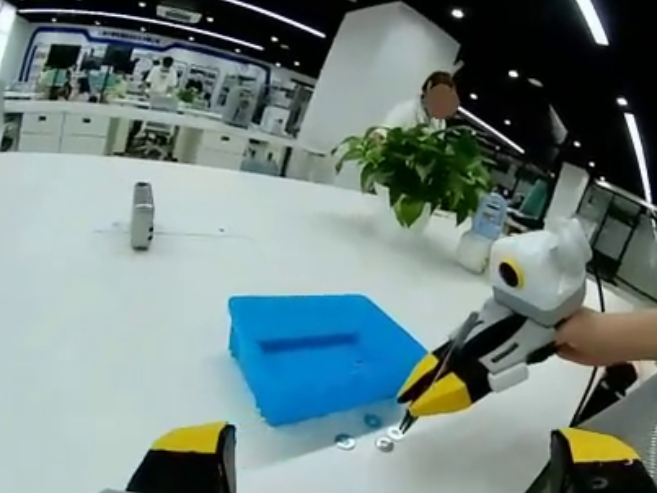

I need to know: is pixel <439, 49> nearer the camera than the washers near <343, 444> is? No.
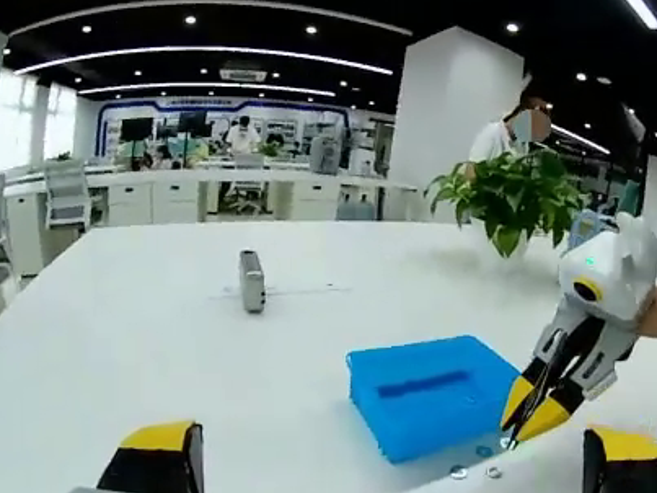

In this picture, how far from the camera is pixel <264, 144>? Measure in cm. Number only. 507.6
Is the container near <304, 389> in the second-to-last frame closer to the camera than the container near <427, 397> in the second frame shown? Yes.
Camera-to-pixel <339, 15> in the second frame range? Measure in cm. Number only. 297.8
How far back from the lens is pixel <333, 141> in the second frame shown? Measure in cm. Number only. 329.5
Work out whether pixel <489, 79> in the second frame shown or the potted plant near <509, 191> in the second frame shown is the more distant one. pixel <489, 79> in the second frame shown
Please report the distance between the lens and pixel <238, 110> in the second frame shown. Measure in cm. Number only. 520.7
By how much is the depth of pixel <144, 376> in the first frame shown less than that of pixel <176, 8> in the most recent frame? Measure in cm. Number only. 263.9
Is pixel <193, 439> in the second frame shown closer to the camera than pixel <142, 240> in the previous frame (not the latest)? Yes.
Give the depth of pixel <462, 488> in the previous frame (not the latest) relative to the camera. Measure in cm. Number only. 21.3
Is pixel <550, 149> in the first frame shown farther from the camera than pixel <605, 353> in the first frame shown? Yes.
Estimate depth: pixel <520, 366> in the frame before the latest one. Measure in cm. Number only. 21.5
